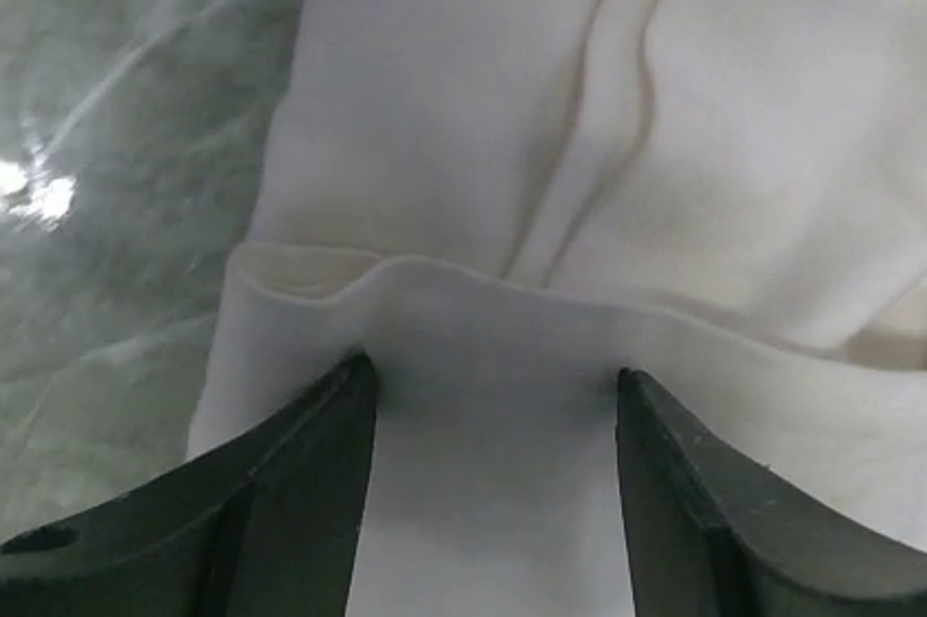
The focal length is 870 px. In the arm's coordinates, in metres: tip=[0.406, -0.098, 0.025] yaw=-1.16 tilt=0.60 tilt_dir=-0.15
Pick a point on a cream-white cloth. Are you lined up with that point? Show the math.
Cream-white cloth: pixel (784, 78)
Where the gripper would land if lowered vertically: (480, 365)
Offset right in the image ≈ 0.054 m
Offset up in the image ≈ 0.049 m
Image right, in the arm's axes = (cos(yaw), sin(yaw)) = (cos(-1.16), sin(-1.16)) = (0.399, -0.917)
Image up, in the arm's axes = (-sin(yaw), cos(yaw)) = (0.917, 0.399)
Move = offset right × image right + offset up × image up = 0.054 × (0.399, -0.917) + 0.049 × (0.917, 0.399) = (0.066, -0.030) m
Target = tip + move = (0.406, -0.098) + (0.066, -0.030) = (0.472, -0.128) m
Length of the move = √(0.066² + (-0.030)²) = 0.072 m
Lined up (within 0.02 m)? 0.072 ≥ 0.02, so no
